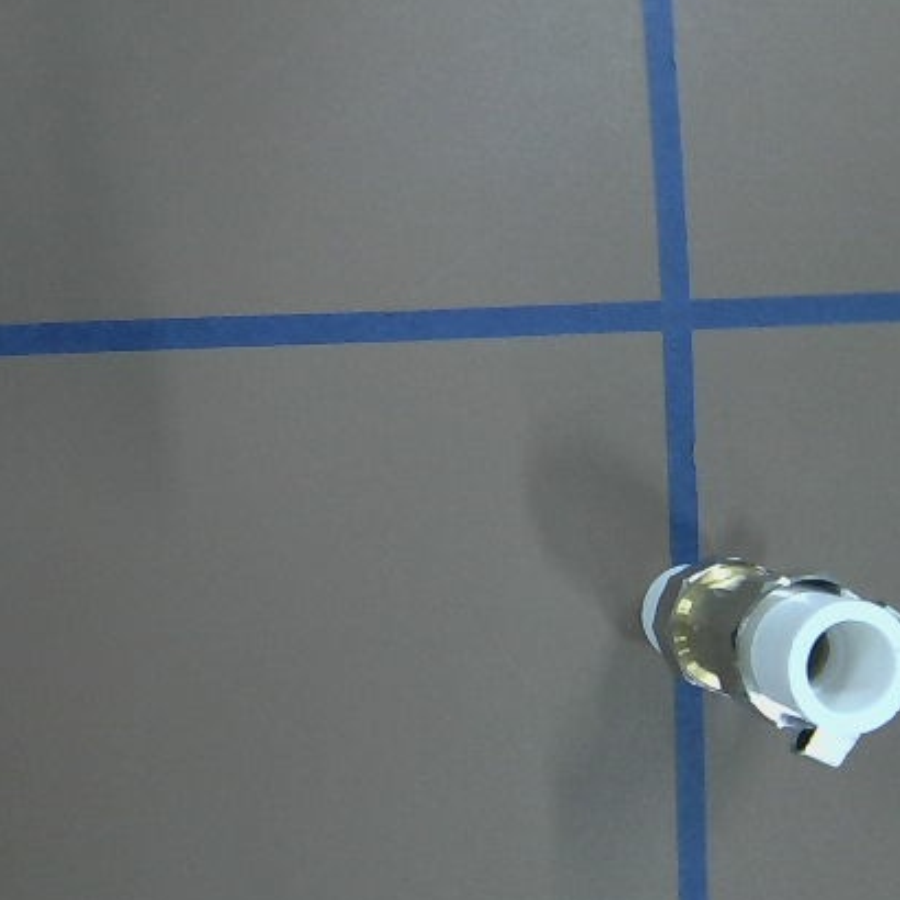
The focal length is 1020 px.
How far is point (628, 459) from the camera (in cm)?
34.1
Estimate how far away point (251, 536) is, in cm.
33.4
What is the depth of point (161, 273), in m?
0.329
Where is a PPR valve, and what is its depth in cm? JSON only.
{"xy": [806, 650], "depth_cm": 25.1}
